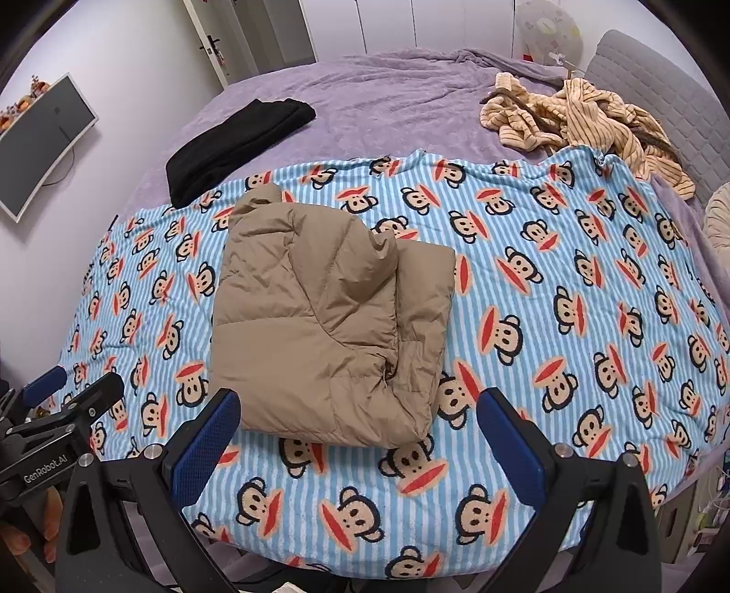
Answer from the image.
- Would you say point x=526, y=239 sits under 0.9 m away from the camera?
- yep
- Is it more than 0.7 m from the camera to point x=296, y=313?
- nope
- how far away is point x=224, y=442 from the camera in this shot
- About 10.3 cm from the camera.
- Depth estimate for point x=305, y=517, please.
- The depth is 27.4 cm.
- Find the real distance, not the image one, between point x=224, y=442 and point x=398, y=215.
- It comes to 46.2 cm.
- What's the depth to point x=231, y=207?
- Roughly 53.6 cm.
